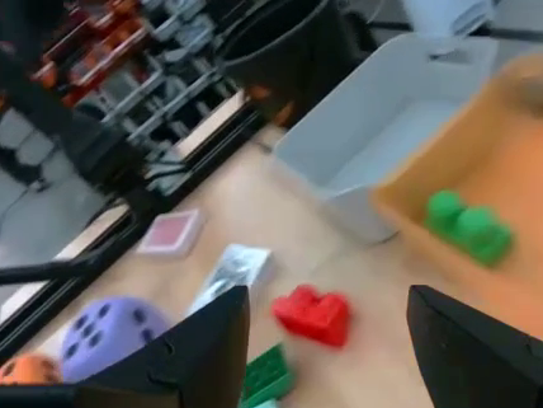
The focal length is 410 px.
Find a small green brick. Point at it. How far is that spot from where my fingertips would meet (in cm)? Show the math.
Where the fingertips would meet: pixel (328, 301), depth: about 10.9 cm
Small green brick: pixel (268, 374), depth: about 33.0 cm
Ahead = object depth - fingertip depth = 33.0 - 10.9 = 22.1 cm
Right of the fingertips: about -2.7 cm
Down from the fingertips: about 9.7 cm
Distance = sqrt(ahead^2 + right^2 + down^2) = sqrt(22.1^2 + (-2.7)^2 + 9.7^2) = 24.3 cm
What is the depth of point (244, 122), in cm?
64.2
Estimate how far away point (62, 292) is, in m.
0.621
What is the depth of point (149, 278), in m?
0.553
